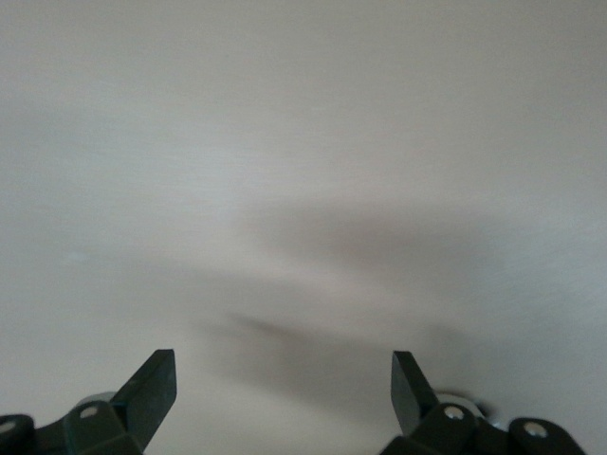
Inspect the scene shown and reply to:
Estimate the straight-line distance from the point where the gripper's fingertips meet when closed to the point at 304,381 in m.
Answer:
0.057

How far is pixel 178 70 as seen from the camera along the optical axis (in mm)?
210

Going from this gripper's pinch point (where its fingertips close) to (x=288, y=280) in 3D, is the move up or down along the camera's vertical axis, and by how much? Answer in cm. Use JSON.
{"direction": "up", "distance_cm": 3.4}

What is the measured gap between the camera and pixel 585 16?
0.196 m

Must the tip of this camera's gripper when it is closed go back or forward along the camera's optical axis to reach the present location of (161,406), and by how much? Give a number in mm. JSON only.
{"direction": "back", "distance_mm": 28}

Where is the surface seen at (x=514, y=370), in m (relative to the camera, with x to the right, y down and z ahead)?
(0.118, 0.079, 0.207)

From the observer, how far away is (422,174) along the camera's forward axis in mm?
205

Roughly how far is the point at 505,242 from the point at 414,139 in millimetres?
76

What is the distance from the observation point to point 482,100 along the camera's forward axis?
0.659 ft

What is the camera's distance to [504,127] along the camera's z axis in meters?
0.201

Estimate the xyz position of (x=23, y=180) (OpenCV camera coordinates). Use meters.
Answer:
(-0.170, -0.031, 0.219)

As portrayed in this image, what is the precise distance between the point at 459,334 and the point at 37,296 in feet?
0.827

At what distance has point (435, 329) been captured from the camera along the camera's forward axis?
20.9cm

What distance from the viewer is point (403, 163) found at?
0.205m

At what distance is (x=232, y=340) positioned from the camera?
0.216 m

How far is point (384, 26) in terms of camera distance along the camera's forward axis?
20.2cm

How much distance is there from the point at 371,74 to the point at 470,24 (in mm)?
60

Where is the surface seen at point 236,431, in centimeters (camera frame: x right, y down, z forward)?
(-4.2, 12.0, 21.9)

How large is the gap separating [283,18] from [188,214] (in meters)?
0.123

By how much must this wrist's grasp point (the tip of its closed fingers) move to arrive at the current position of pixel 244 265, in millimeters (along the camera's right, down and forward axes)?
(-26, -42, 49)

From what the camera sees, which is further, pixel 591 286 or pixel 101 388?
pixel 101 388

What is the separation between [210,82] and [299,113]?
5.4cm

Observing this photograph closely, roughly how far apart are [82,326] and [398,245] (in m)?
0.195
